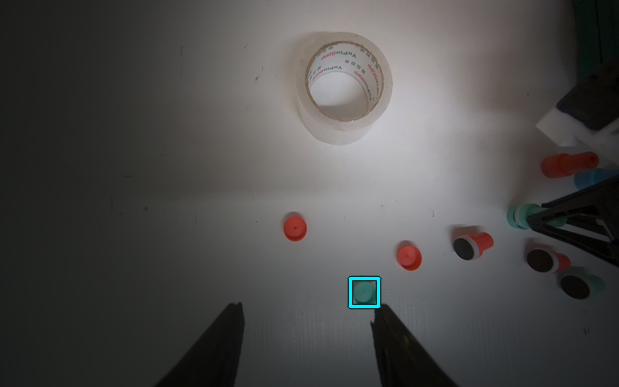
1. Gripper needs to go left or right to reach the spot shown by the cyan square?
I'm going with right.
